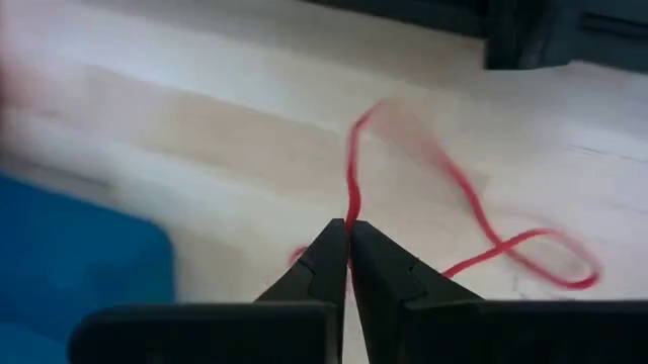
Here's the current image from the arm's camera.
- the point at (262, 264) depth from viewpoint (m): 0.208
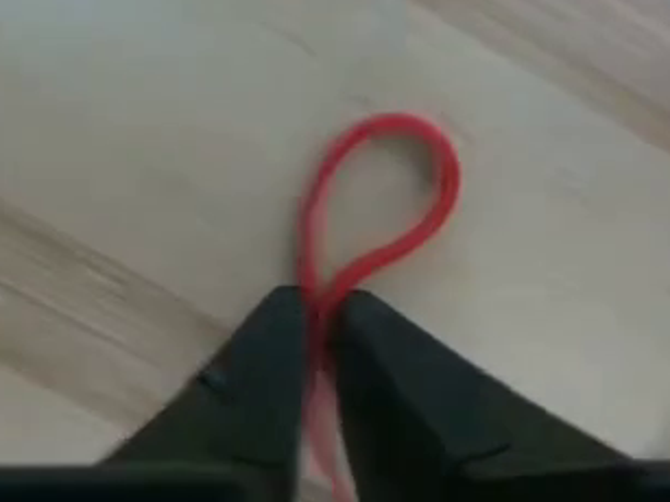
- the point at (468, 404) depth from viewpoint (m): 0.071
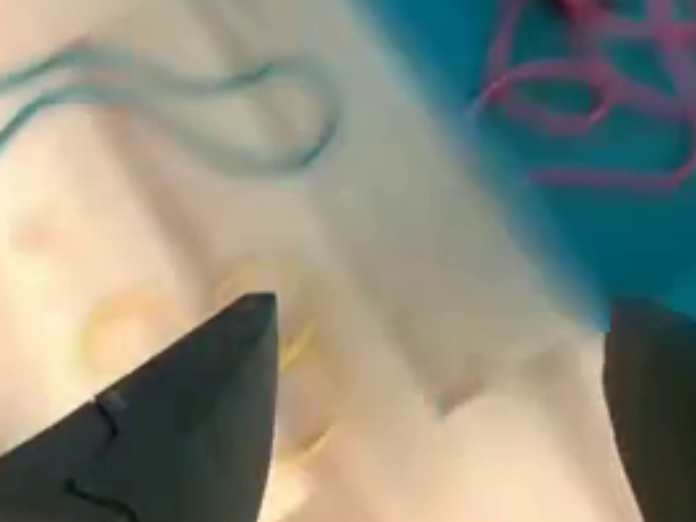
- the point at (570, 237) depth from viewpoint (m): 0.252
